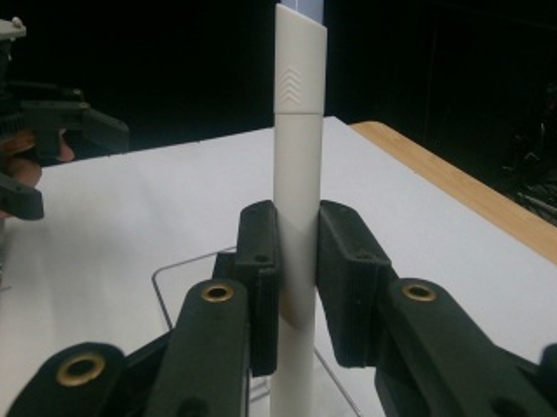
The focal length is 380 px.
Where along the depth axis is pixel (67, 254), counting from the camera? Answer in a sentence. The camera depth at pixel (67, 254) is 36.0 cm.
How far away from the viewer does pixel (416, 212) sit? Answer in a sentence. Pixel (416, 212) is at a depth of 46.6 cm.
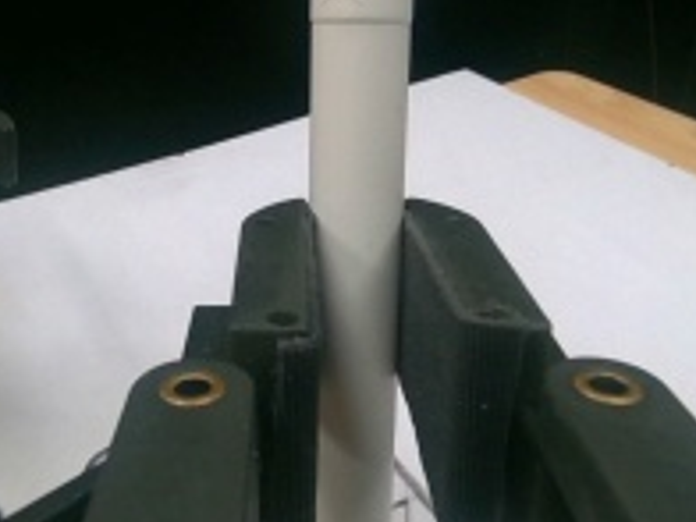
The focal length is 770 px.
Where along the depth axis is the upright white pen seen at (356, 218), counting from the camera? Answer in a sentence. The camera depth at the upright white pen seen at (356, 218) is 9.2 cm.
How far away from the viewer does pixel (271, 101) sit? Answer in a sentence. Pixel (271, 101) is at a depth of 95.8 cm.
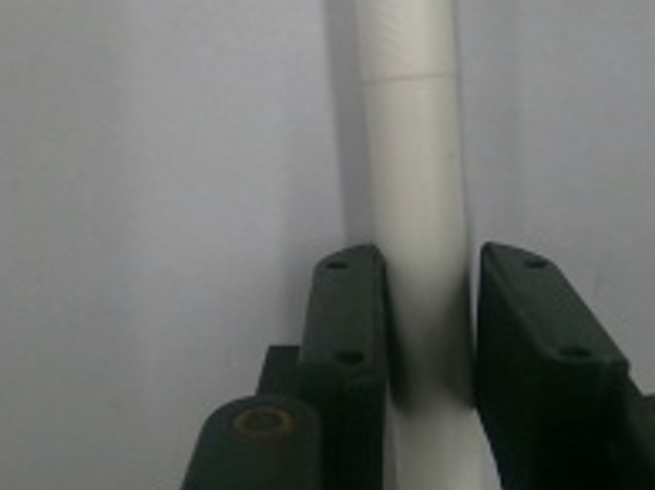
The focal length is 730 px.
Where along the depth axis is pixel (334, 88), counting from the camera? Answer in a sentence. The camera depth at pixel (334, 88) is 10.5 cm.
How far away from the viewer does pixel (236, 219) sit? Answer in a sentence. Pixel (236, 219) is at a depth of 10.8 cm.
